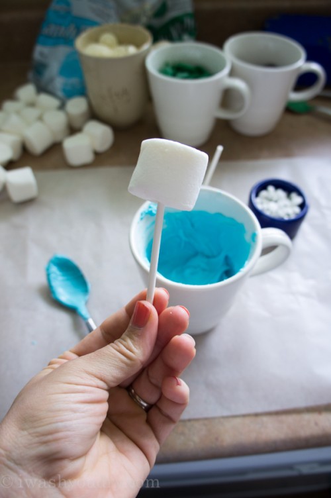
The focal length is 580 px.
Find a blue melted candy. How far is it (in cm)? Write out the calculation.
Position in the image: (201, 248)
Edges: (147, 248), (250, 246)
Apparent size = √((250 - 147)² + (248 - 246)²) = 103 px
Real size ≈ 7.3 cm
Distance = focal length × real size / apparent size = 580 × 7.3 / 103 = 41.1 cm
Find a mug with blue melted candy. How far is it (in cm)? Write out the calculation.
Position in the image: (207, 253)
Edges: (133, 256), (290, 247)
Apparent size = √((290 - 133)² + (256 - 247)²) = 157 px
Real size ≈ 10.7 cm
Distance = focal length × real size / apparent size = 580 × 10.7 / 157 = 39.5 cm
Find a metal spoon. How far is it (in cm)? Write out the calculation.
Position in the image: (69, 287)
Edges: (53, 256), (93, 330)
Apparent size = √((93 - 53)² + (330 - 256)²) = 84 px
Real size ≈ 6.3 cm
Distance = focal length × real size / apparent size = 580 × 6.3 / 84 = 43.5 cm
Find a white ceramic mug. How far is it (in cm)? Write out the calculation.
Position in the image: (226, 289)
Edges: (141, 275), (290, 240)
Apparent size = √((290 - 141)² + (275 - 240)²) = 153 px
Real size ≈ 9.9 cm
Distance = focal length × real size / apparent size = 580 × 9.9 / 153 = 37.5 cm
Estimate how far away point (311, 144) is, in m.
0.560
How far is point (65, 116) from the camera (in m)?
0.553
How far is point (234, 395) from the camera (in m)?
0.381
